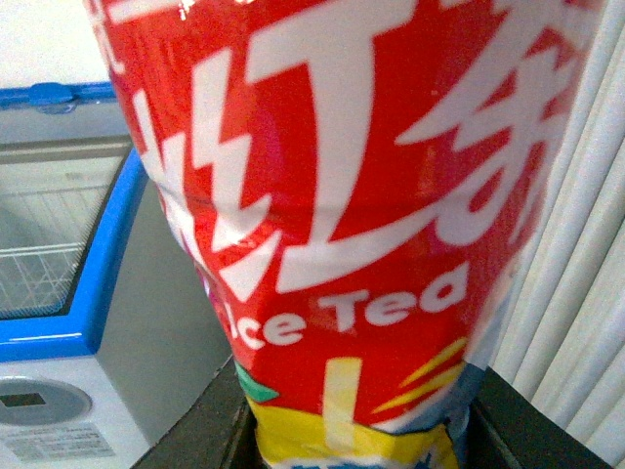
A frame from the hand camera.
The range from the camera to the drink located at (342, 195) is five centimetres.
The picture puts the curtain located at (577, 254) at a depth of thirty-eight centimetres.
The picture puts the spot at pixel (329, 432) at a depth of six centimetres.
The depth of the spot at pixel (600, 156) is thirty-three centimetres.
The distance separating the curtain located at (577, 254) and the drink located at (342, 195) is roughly forty-one centimetres.
